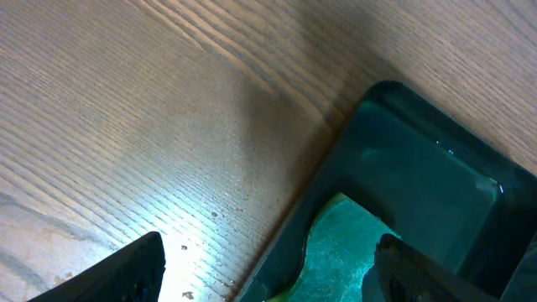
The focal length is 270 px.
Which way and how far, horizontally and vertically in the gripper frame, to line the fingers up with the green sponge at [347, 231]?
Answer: It's 6 cm to the right and 8 cm down in the gripper's frame.
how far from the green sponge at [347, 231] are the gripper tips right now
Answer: I'd put it at 15 cm.
